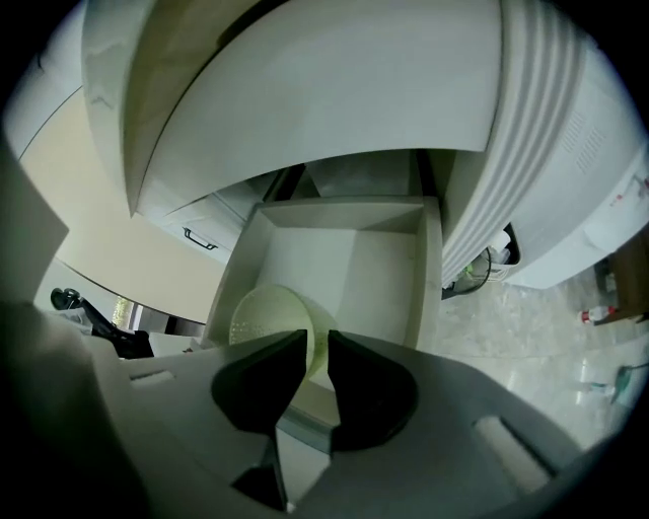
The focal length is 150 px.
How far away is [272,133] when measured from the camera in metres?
0.086

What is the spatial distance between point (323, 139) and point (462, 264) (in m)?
0.219

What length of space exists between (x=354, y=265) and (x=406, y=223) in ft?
0.266

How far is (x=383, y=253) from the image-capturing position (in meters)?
0.184

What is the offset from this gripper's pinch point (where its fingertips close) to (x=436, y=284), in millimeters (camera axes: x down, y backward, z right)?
(-31, -1, 100)

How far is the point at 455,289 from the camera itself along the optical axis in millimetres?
494

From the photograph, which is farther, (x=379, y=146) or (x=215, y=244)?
(x=215, y=244)

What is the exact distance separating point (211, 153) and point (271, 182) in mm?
220

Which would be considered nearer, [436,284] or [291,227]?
[436,284]

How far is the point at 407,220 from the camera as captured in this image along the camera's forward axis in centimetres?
15.8

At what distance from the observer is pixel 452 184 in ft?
0.366

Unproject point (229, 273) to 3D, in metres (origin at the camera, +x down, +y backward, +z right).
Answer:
(0.024, -0.208, -0.138)

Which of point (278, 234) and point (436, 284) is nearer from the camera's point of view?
point (436, 284)

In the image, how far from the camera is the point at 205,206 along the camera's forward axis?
0.214 metres

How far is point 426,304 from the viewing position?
4.16 inches

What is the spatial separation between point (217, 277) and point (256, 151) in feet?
3.771

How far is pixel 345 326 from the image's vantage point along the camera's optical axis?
0.174 metres

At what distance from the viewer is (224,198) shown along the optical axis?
8.25 inches

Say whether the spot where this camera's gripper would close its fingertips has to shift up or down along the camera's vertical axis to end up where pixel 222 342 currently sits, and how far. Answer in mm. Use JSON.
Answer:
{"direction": "down", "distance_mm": 77}

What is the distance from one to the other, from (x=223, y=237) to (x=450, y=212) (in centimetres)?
45.1

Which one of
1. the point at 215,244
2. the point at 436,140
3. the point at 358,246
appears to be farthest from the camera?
the point at 215,244

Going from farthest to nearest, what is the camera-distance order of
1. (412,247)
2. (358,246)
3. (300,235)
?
(300,235) > (358,246) > (412,247)

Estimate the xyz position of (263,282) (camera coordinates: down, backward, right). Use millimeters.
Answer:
(43, -246, -99)

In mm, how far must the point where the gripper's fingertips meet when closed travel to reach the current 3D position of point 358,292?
91

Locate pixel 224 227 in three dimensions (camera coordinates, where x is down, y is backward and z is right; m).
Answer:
(-0.061, -0.287, -0.204)

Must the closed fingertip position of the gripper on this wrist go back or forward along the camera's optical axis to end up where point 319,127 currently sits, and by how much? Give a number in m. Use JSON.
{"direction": "back", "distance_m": 0.030}

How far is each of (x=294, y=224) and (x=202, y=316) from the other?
1.175 m
